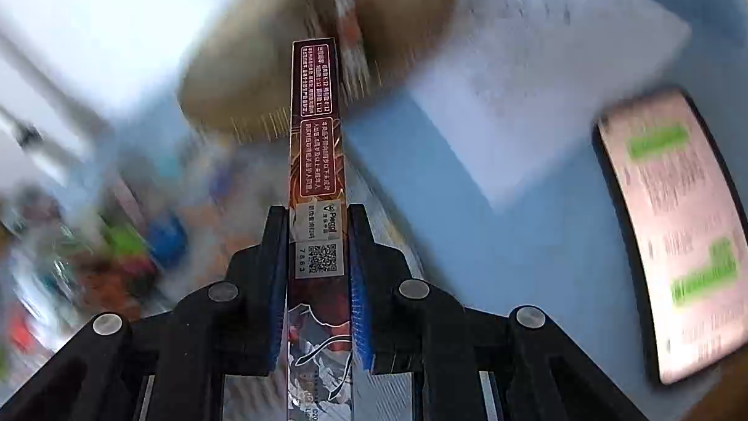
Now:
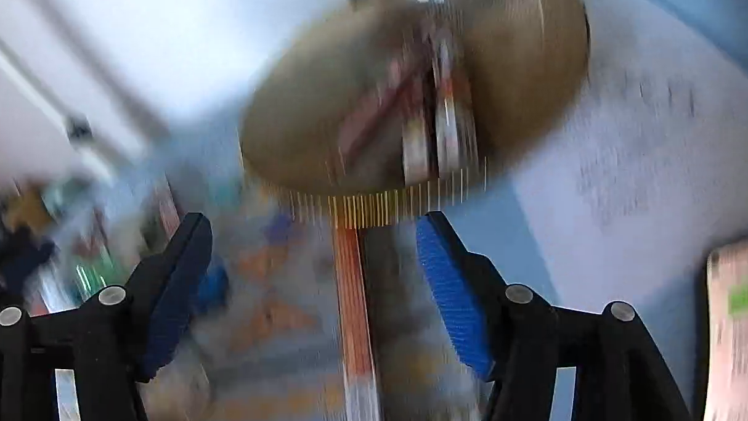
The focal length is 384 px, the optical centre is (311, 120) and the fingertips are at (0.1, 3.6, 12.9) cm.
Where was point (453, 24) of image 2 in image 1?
out of view
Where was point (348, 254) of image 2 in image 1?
[288, 180]
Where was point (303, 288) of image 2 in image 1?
[253, 222]
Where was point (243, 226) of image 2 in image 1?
[191, 189]
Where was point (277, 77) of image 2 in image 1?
[205, 51]
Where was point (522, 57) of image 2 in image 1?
[405, 0]
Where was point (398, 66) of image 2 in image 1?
[307, 28]
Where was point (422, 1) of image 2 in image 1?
out of view
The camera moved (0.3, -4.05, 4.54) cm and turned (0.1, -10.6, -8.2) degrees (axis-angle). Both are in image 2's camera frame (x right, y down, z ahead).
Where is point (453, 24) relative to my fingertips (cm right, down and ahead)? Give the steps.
In image 1: out of view, so can't triangulate
Depth ≈ 30.9 cm
Right of the camera ≈ 12.3 cm
Down from the camera ≈ -8.4 cm
From the fingertips = (right, down, depth) − fingertips = (12.3, -8.4, 30.9) − (0.1, 3.6, 12.9) = (12.2, -12.0, 18.0) cm
Is that point where the fingertips would close? no
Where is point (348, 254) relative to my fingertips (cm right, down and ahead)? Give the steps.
In image 1: (288, 180)
Lens distortion: too large to triangulate
Depth ≈ 23.3 cm
Right of the camera ≈ 2.3 cm
Down from the camera ≈ 8.5 cm
From the fingertips = (right, down, depth) − fingertips = (2.3, 8.5, 23.3) − (0.1, 3.6, 12.9) = (2.2, 4.9, 10.4) cm
Is that point where the fingertips would close? no
